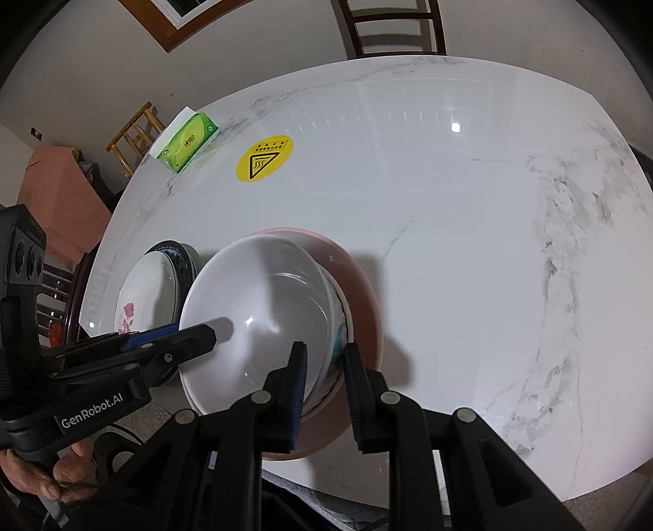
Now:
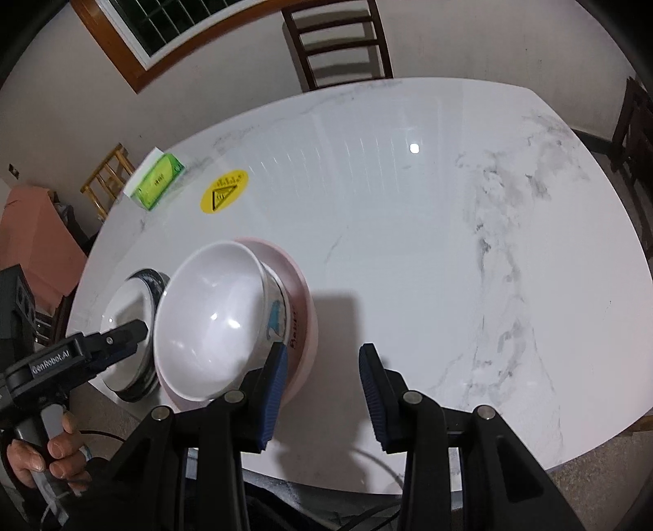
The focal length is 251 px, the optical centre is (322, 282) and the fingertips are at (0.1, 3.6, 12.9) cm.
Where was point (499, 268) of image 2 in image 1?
[562, 296]
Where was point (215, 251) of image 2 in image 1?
[257, 245]
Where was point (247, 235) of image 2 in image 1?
[294, 222]
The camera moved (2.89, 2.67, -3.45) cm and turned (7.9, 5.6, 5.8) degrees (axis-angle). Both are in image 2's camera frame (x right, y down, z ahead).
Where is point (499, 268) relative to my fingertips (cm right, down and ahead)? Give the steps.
Same point in image 1: (562, 296)
Lens distortion: noticeable, but triangulation still works here
Without the rotation = (562, 296) rotated by (-7.9, -5.6, -5.8) degrees = (523, 307)
Disparity in y = 307 - 268 = 39 px
Pixels from centre = 307 - 282 = 25 px
Depth = (focal length × move down - pixels from centre × move ahead) / disparity = (251 × 2.67 - 25 × (-3.45)) / 39 = (670.17 - (-86.25)) / 39 = 756.42 / 39 = 19.4 cm
Right of the camera ≈ 16.7 cm
Down from the camera ≈ -1.4 cm
From the fingertips = (right, down, depth) - fingertips = (16.7, -1.4, 19.4) - (0.1, 3.6, 12.9) = (16.6, -5.0, 6.5) cm
Would closing now pinch that exact spot? no
